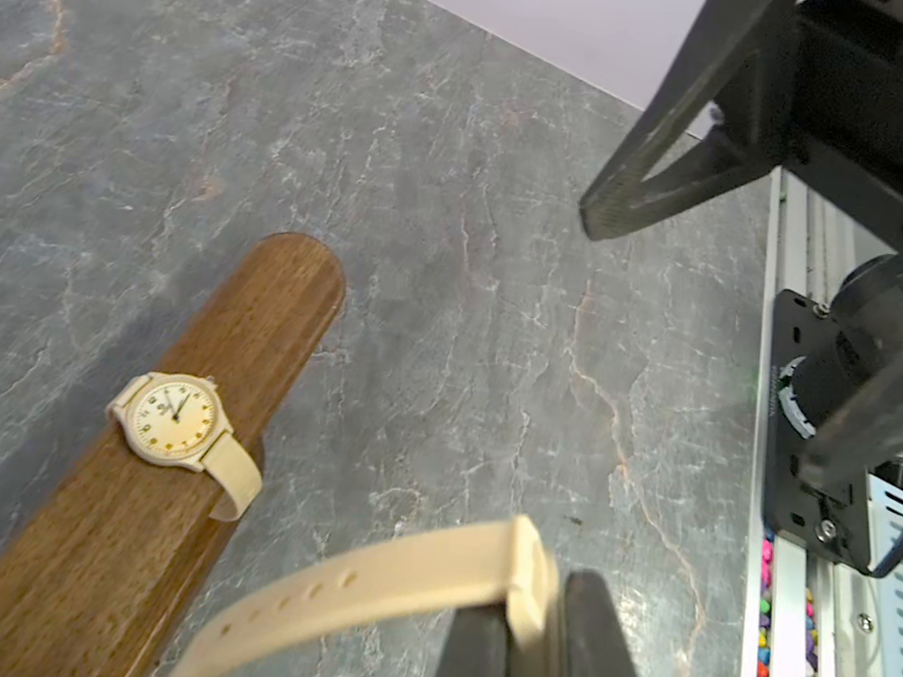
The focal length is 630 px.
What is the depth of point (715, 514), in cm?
38.3
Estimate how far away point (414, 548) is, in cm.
8.7
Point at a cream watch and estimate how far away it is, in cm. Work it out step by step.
Position in the image: (166, 410)
Opposite edges: (131, 382), (259, 489)
Size in the image = √((259 − 131)² + (489 − 382)²) = 167 px
Physical size ≈ 6.3 cm
Depth = focal length × physical size / size in the image = 630 × 6.3 / 167 = 23.8 cm
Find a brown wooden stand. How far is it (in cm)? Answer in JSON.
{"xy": [42, 653], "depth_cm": 19.3}
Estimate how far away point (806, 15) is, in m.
0.157
